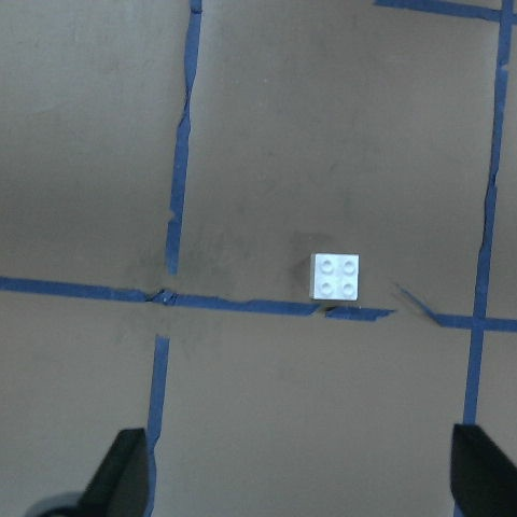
Operator: Where do I need to move, side to side and up and down, to be pointing at the block? A rough figure will do.
Robot: right 0.04 metres / up 0.03 metres
Operator: How much further along its pointing direction must the tool tip go to reach the level of the block? A rough figure will do.
Robot: 0.20 metres
